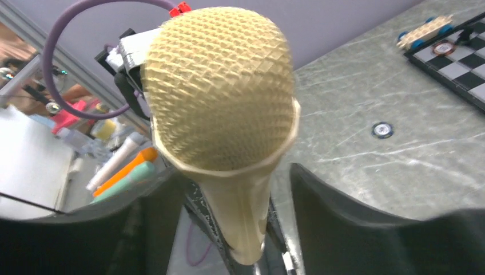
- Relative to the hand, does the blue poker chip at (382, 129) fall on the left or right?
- Right
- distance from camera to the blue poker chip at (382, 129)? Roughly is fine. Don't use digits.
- Four hundred ninety-four millimetres
